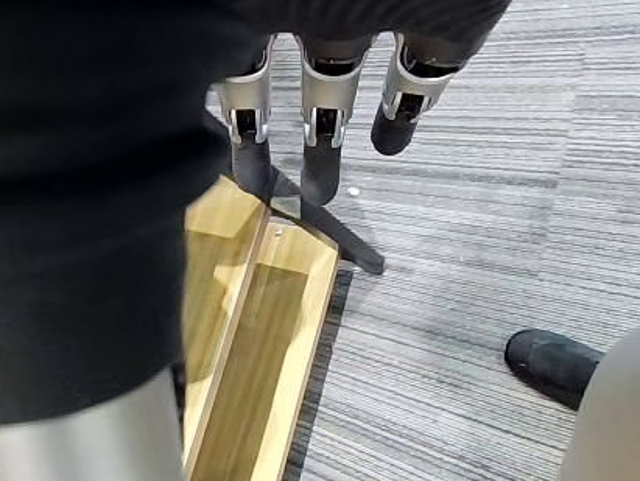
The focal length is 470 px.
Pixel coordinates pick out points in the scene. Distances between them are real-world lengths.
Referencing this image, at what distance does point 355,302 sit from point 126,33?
0.628 metres

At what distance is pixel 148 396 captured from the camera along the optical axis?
5.9 cm

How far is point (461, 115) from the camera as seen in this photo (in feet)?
2.147

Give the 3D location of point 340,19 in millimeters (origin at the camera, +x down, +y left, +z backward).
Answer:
(-35, -3, -73)

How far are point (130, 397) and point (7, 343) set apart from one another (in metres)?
0.016

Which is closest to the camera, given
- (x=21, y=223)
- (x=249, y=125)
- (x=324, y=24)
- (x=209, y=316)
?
(x=21, y=223)

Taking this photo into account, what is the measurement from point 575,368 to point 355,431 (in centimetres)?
26.6

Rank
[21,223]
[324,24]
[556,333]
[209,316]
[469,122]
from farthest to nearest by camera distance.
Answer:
[469,122]
[556,333]
[209,316]
[324,24]
[21,223]

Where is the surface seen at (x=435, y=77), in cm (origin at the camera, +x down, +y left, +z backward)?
(-4.2, -3.0, -12.2)

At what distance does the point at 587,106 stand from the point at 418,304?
32.0 centimetres

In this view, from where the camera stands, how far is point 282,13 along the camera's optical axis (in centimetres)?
6.8

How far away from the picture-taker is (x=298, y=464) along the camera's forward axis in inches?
25.12

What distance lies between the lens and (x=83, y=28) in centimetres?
3.9

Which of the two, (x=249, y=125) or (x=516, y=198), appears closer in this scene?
(x=249, y=125)

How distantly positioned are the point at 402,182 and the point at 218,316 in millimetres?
357

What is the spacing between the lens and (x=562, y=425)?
1.739ft

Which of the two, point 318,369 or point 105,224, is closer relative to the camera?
point 105,224

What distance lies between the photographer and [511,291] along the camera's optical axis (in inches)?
22.79

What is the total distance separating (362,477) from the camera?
60.1 centimetres

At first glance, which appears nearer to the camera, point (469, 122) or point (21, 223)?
point (21, 223)

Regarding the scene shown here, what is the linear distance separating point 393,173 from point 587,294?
279 millimetres

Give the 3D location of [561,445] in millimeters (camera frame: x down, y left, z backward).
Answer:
(215, -252, -526)

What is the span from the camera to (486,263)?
59.7 centimetres
